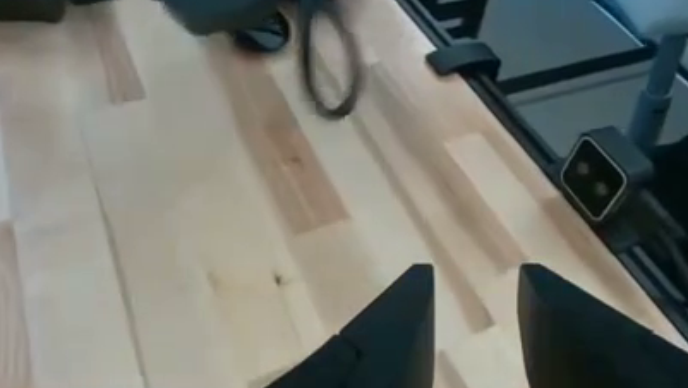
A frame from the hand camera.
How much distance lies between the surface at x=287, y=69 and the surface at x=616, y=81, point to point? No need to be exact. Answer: about 1.79 meters
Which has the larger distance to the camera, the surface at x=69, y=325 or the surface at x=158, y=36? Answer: the surface at x=158, y=36
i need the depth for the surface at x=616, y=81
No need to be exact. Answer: about 1.88 meters
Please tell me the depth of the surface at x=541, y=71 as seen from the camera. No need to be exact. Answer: about 1.89 meters
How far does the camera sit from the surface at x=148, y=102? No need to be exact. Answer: about 0.41 meters
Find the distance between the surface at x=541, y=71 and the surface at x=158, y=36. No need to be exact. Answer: about 1.69 meters
